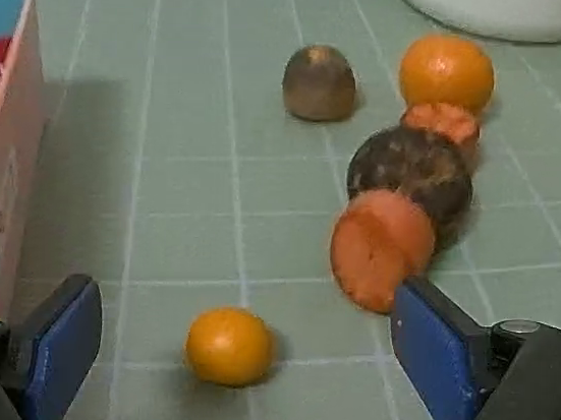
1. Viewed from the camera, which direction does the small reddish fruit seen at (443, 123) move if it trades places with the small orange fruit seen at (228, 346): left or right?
Left.
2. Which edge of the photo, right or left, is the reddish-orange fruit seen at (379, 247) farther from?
Left.
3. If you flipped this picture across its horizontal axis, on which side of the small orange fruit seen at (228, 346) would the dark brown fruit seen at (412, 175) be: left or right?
Right.
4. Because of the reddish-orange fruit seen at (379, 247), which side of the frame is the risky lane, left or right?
Right.
